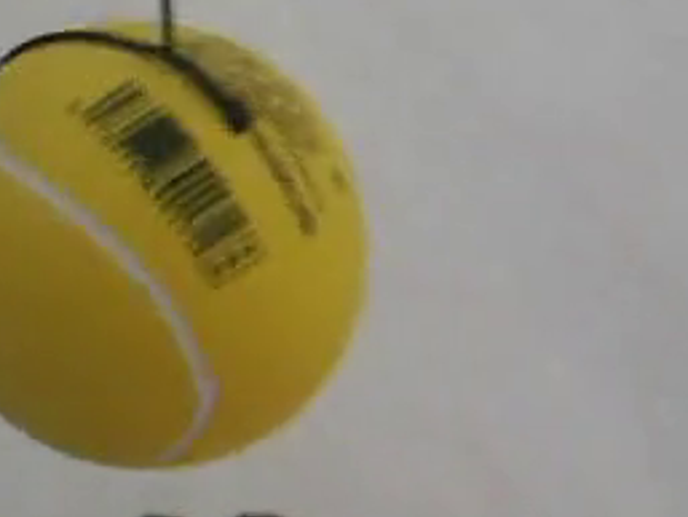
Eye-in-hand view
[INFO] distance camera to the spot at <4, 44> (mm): 482
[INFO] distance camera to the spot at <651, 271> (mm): 410
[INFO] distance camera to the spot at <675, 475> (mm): 345
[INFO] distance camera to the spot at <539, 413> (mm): 358
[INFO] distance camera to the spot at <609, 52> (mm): 515
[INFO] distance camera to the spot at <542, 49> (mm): 513
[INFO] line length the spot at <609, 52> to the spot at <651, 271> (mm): 134
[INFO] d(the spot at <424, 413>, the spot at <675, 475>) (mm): 65
